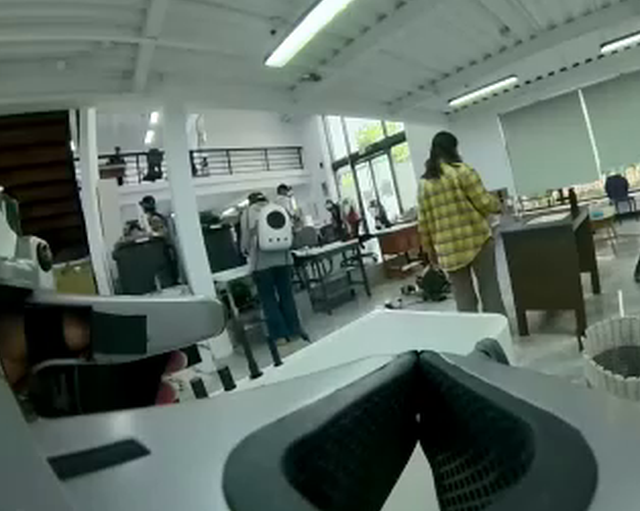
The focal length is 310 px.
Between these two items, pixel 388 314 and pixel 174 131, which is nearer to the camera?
pixel 388 314

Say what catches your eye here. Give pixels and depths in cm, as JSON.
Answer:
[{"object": "basket", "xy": [634, 353], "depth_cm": 82.1}]

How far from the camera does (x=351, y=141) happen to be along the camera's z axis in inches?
220.96

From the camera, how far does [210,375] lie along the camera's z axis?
107.12 inches

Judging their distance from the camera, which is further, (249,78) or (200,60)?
(249,78)

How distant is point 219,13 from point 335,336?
259.2 centimetres

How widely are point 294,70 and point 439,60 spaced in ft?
6.083

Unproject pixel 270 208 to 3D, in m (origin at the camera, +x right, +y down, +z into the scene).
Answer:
(-0.443, -0.402, 2.787)

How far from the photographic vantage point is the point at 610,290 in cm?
174.7

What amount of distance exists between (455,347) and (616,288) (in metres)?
1.863

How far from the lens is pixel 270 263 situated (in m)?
2.818

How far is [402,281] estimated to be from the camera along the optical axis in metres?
4.266

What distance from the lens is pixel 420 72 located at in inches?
142.72

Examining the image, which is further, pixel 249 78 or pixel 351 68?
pixel 249 78

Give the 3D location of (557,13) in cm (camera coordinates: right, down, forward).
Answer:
(241.2, -266.4, 205.0)

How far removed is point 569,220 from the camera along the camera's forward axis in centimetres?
143.4

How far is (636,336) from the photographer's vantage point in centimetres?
80.6

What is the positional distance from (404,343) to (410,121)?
4.348m
